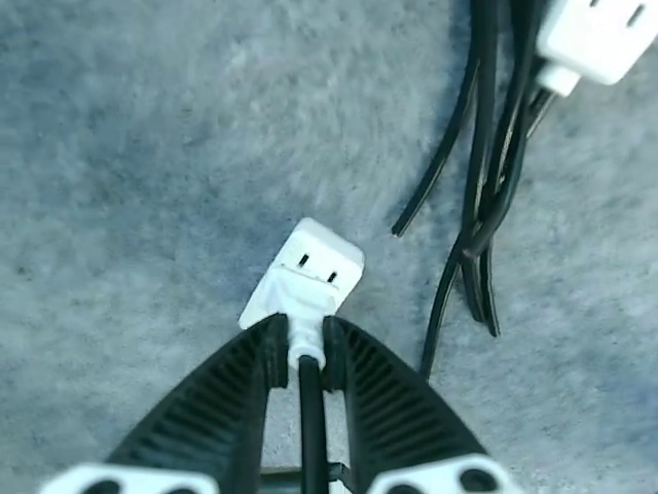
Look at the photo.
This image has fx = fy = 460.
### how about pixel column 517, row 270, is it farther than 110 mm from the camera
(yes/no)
Yes

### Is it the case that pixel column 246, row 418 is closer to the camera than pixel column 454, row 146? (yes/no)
Yes

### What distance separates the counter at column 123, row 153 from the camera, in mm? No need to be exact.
About 179 mm

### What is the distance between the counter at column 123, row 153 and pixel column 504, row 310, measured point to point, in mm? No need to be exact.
About 160 mm

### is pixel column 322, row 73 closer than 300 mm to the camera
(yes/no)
Yes

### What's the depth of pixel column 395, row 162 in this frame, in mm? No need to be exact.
About 168 mm

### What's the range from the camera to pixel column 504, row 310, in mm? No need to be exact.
About 183 mm

